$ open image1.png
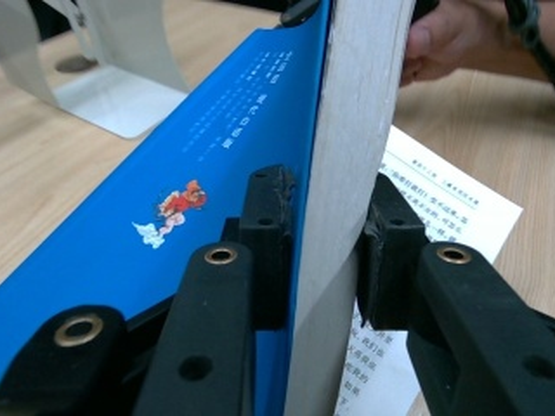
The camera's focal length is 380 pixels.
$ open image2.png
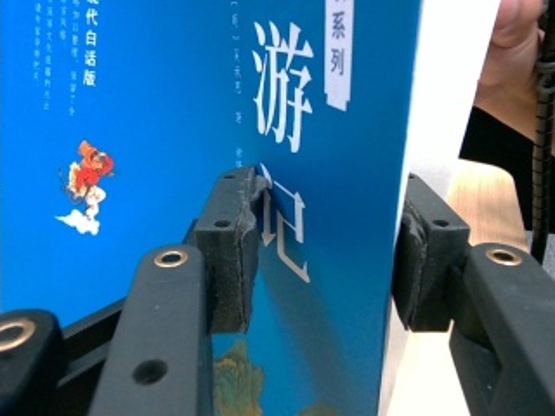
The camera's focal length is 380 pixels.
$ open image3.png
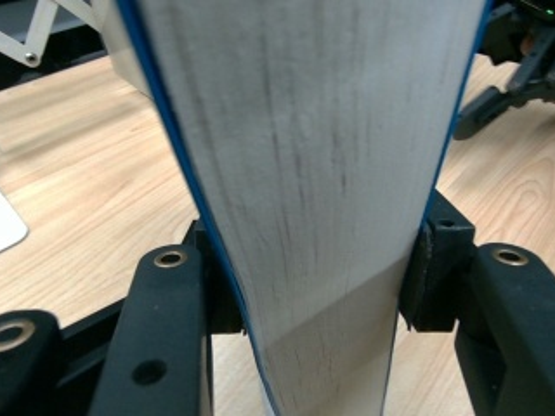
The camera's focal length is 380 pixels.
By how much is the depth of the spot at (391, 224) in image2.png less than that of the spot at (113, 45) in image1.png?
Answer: 0.325 metres
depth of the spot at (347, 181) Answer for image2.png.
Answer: 0.082 metres
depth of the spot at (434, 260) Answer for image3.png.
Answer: 0.077 metres
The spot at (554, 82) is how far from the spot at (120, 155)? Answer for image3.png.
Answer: 0.318 metres
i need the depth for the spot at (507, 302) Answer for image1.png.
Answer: 0.060 metres
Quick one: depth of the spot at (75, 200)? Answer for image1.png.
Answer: 0.281 metres
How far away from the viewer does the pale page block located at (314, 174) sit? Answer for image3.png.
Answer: 0.055 metres
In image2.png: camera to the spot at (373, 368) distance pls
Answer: 0.086 metres
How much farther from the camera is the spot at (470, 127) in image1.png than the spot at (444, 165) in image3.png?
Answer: 0.048 metres
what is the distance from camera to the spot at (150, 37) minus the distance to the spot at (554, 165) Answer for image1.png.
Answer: 0.062 metres
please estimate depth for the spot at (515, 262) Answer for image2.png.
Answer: 0.070 metres
